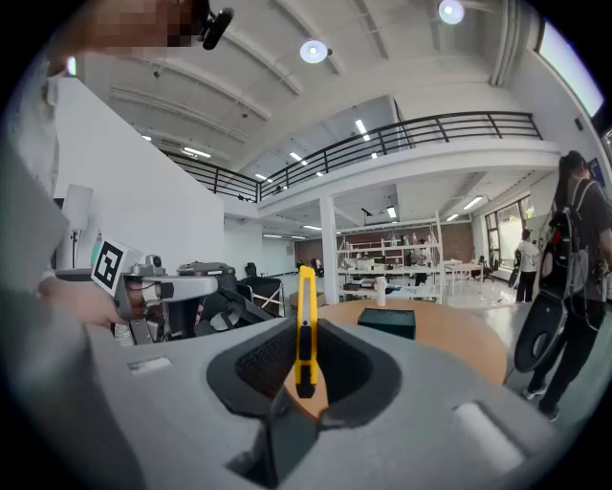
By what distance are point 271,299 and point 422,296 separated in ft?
7.992

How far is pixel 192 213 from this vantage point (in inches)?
63.21

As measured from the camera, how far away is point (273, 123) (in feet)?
13.596

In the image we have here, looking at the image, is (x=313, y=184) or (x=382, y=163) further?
(x=313, y=184)

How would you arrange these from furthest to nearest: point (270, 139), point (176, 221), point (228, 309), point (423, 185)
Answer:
point (270, 139)
point (423, 185)
point (176, 221)
point (228, 309)

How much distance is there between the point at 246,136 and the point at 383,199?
18.514 feet

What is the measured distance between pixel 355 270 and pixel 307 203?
186.4 centimetres

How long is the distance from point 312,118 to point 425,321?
4.834 meters

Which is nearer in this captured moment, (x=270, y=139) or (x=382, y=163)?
(x=382, y=163)

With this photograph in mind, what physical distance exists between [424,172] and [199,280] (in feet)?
9.828

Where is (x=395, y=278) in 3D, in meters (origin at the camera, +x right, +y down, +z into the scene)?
(4.215, 1.625, 6.213)

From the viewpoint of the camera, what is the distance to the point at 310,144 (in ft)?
17.605

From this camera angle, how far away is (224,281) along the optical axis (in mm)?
1230

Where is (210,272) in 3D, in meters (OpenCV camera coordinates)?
(-0.830, 0.242, 1.096)

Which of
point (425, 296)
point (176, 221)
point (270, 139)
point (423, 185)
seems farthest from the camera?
point (270, 139)

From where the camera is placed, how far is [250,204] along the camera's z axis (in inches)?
158.85

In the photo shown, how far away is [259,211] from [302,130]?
282.4 cm

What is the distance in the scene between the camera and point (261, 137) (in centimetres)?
447.5

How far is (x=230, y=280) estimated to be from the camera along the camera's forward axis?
4.273 ft

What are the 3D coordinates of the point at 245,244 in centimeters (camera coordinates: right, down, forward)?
(-226.7, 1.4, 503.0)

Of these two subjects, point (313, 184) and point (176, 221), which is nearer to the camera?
point (176, 221)

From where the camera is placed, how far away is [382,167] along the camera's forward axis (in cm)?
229.7

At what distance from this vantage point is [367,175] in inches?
96.98
